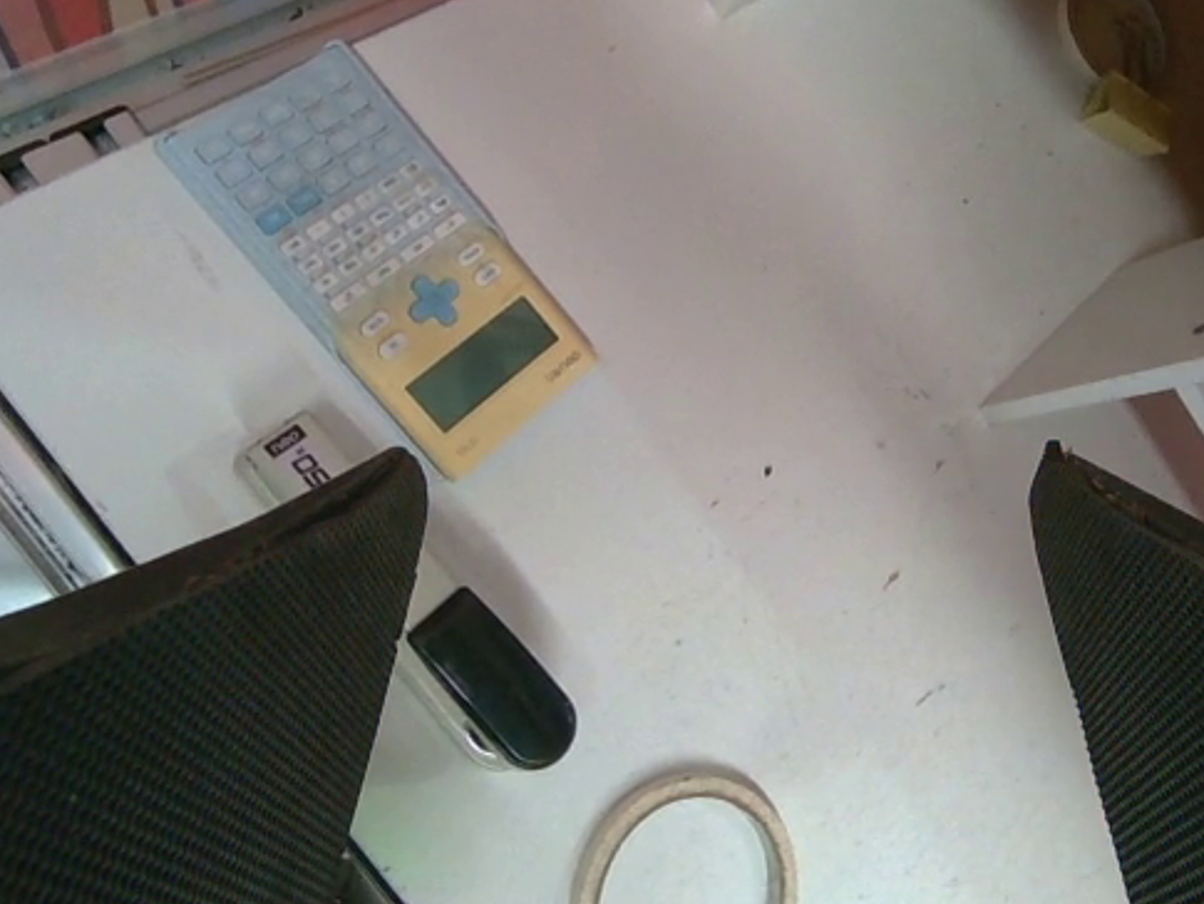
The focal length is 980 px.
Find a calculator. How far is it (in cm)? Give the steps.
Position in the image: (309, 167)
Opposite edges: (248, 94), (523, 420)
Size in pixels = √((523 − 248)² + (420 − 94)²) = 426 px
True size ≈ 15.8 cm
Depth = focal length × true size / size in pixels = 980 × 15.8 / 426 = 36.3 cm
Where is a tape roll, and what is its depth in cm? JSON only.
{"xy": [678, 788], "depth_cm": 38.8}
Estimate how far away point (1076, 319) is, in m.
0.534
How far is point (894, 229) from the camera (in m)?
0.502
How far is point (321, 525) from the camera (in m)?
0.113
